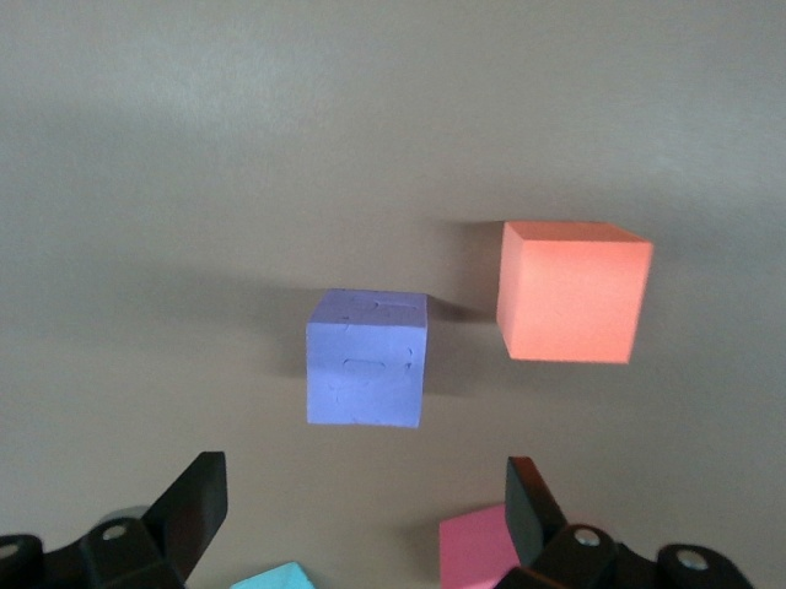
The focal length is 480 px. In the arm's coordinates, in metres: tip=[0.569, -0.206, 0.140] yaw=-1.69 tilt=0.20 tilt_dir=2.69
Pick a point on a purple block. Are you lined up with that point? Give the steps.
Purple block: pixel (364, 334)
Going straight down, the gripper lands at: (387, 373)
Error right in the picture: about -0.012 m
Error up in the picture: about 0.022 m
Picture right, in the arm's axes = (cos(yaw), sin(yaw)) = (cos(-1.69), sin(-1.69)) = (-0.119, -0.993)
Picture up, in the arm's axes = (-sin(yaw), cos(yaw)) = (0.993, -0.119)
Move = error right * picture right + error up * picture up = -0.012 * (-0.119, -0.993) + 0.022 * (0.993, -0.119) = (0.023, 0.009) m
Goal = tip + move = (0.569, -0.206) + (0.023, 0.009) = (0.592, -0.197) m
Distance to move = sqrt(0.023^2 + 0.009^2) = 0.025 m
Lined up (within 0.02 m)? 0.025 >= 0.02, so no
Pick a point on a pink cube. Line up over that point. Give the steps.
Pink cube: pixel (475, 545)
Going straight down, the gripper lands at: (387, 373)
Error right in the picture: about 0.052 m
Error up in the picture: about -0.142 m
Picture right, in the arm's axes = (cos(yaw), sin(yaw)) = (cos(-1.69), sin(-1.69)) = (-0.119, -0.993)
Picture up, in the arm's axes = (-sin(yaw), cos(yaw)) = (0.993, -0.119)
Move = error right * picture right + error up * picture up = 0.052 * (-0.119, -0.993) + (-0.142) * (0.993, -0.119) = (-0.147, -0.035) m
Goal = tip + move = (0.569, -0.206) + (-0.147, -0.035) = (0.422, -0.241) m
Distance to move = sqrt((-0.147)^2 + (-0.035)^2) = 0.151 m
Lined up already (within 0.02 m)? 0.151 >= 0.02, so no
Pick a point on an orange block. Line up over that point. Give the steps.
Orange block: pixel (571, 276)
Going straight down, the gripper lands at: (387, 373)
Error right in the picture: about 0.089 m
Error up in the picture: about 0.052 m
Picture right, in the arm's axes = (cos(yaw), sin(yaw)) = (cos(-1.69), sin(-1.69)) = (-0.119, -0.993)
Picture up, in the arm's axes = (-sin(yaw), cos(yaw)) = (0.993, -0.119)
Move = error right * picture right + error up * picture up = 0.089 * (-0.119, -0.993) + 0.052 * (0.993, -0.119) = (0.041, -0.095) m
Goal = tip + move = (0.569, -0.206) + (0.041, -0.095) = (0.610, -0.301) m
Distance to move = sqrt(0.041^2 + (-0.095)^2) = 0.103 m
Lined up already (within 0.02 m)? 0.103 >= 0.02, so no
